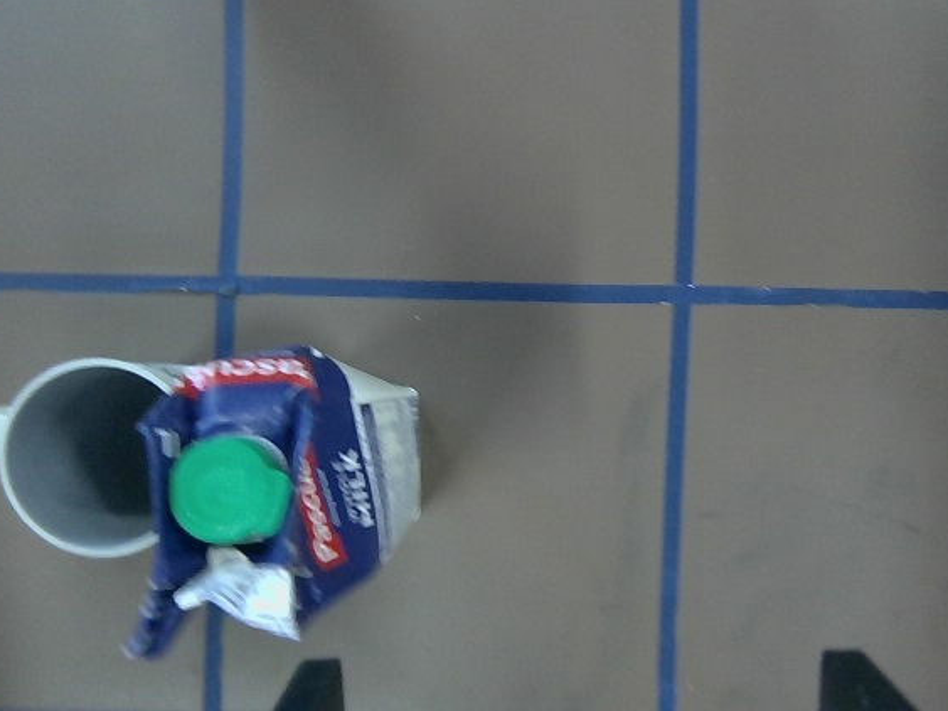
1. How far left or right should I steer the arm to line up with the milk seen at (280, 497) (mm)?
left: 81
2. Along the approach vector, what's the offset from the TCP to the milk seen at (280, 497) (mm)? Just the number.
66
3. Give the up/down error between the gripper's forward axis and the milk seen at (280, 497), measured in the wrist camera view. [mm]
up: 21
